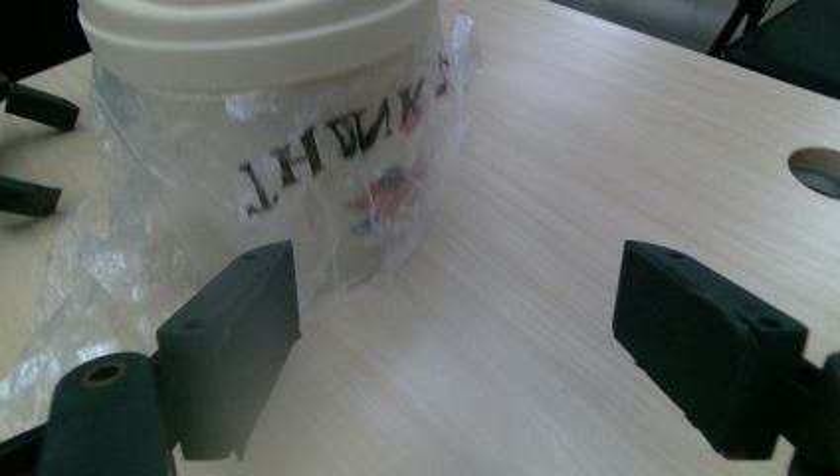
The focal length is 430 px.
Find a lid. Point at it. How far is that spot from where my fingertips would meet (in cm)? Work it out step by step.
Where the fingertips would meet: pixel (453, 270), depth ~ 11.2 cm
Lid: pixel (171, 44), depth ~ 12.8 cm
Ahead = object depth - fingertip depth = 12.8 - 11.2 = 1.6 cm
Right of the fingertips ~ -8.3 cm
Down from the fingertips ~ -6.7 cm
Straight-line distance = sqrt(ahead**2 + right**2 + down**2) = sqrt(1.6**2 + (-8.3)**2 + (-6.7)**2) = 10.8 cm
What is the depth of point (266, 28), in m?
0.126
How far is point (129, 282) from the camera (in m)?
0.202
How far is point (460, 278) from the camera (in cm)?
24.3
